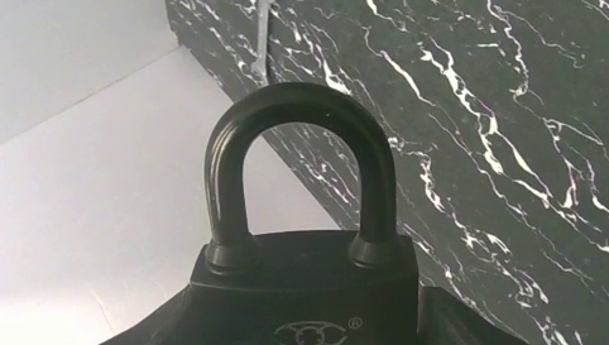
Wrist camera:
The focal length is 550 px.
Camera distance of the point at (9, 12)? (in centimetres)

Approximately 69.2 cm

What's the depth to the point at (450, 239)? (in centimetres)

Approximately 53.1 cm

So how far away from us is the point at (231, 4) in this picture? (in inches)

Approximately 25.6 in

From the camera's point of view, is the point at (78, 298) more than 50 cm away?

Yes

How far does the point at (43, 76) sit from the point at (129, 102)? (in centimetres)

Approximately 13.1 cm

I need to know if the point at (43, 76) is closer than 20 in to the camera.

No

